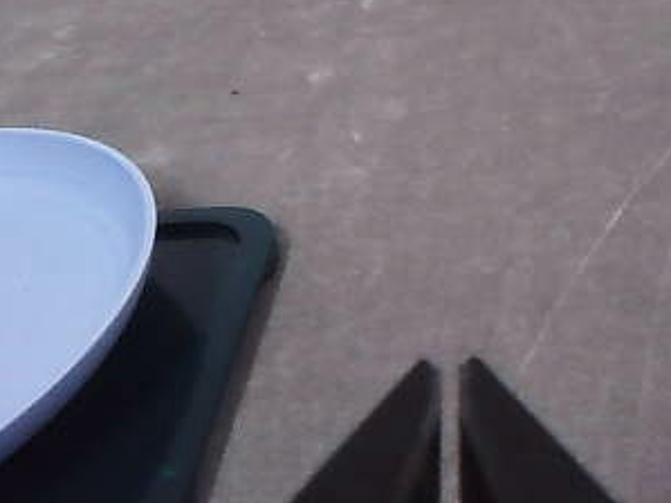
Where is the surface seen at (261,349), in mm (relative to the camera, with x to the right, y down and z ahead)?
(-23, 30, 328)

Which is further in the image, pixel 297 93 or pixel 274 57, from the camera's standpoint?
pixel 274 57

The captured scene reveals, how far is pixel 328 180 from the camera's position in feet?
1.31

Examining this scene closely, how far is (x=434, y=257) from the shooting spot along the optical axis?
35.1 cm

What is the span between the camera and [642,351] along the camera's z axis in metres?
0.30

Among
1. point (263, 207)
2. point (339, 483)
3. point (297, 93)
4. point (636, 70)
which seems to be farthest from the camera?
point (297, 93)

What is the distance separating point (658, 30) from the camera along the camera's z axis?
46.2 centimetres

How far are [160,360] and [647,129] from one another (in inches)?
8.16

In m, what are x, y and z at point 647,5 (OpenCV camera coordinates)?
(0.155, -0.122, 0.484)

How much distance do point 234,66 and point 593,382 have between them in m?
0.27

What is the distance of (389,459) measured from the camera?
98 mm

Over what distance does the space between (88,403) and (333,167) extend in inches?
5.46

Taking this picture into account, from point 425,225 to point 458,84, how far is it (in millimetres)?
107

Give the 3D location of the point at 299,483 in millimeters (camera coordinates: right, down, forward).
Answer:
(-9, 62, 283)

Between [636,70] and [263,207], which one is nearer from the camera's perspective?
[263,207]

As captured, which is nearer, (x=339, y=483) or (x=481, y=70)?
(x=339, y=483)

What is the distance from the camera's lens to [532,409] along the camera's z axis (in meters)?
0.29

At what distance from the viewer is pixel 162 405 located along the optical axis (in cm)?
31.0

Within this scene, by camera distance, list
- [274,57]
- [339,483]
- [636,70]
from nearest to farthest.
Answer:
[339,483] → [636,70] → [274,57]

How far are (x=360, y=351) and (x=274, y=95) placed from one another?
18.2cm

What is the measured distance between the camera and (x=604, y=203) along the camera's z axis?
360mm

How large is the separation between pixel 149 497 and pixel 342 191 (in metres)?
0.15

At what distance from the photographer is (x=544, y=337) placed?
0.31 m
